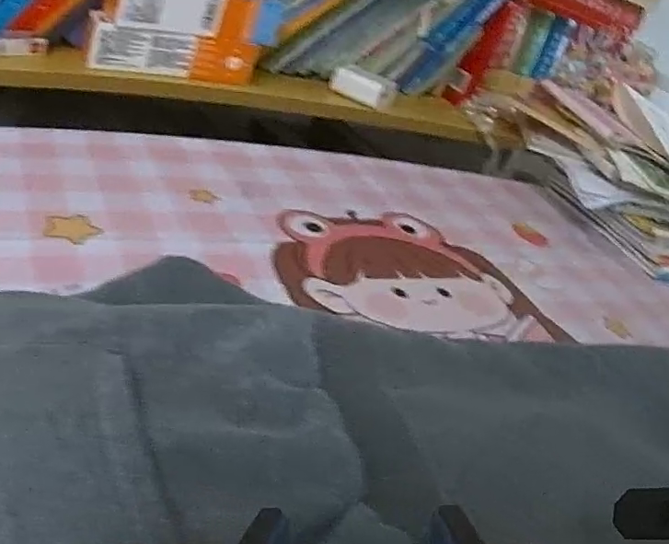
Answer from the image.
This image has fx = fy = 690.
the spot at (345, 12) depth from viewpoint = 642 mm
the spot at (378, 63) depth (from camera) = 693 mm
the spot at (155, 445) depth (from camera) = 192 mm
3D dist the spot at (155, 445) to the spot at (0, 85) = 411 mm
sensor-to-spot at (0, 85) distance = 483 mm
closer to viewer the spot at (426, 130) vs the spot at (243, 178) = the spot at (243, 178)
